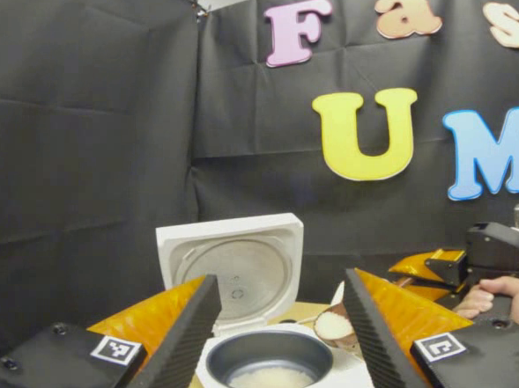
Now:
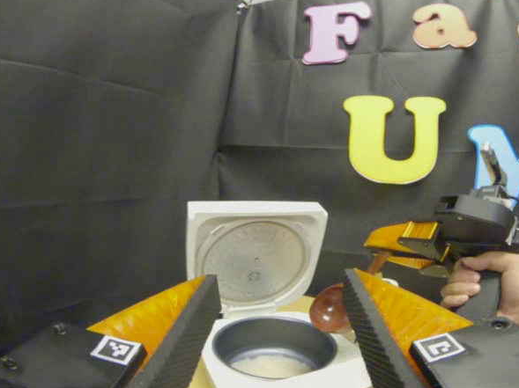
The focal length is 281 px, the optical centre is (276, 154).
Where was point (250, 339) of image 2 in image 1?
[244, 355]
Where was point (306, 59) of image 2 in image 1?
[270, 62]
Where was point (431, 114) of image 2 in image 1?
[403, 106]
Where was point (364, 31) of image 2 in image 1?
[326, 27]
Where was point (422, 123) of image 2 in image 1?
[394, 115]
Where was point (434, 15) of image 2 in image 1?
[396, 4]
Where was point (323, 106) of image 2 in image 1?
[292, 109]
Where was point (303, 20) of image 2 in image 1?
[264, 22]
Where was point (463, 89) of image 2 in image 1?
[432, 76]
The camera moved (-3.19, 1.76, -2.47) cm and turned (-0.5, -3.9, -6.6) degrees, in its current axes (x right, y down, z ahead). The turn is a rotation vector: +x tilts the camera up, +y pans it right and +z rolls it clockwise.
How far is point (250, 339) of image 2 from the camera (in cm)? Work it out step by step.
Match in image 1: (244, 355)
Lens distortion: too large to triangulate
Depth ≈ 47.7 cm
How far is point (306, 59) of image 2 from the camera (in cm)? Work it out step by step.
Match in image 1: (270, 62)
Lens distortion: too large to triangulate
Depth ≈ 113.3 cm
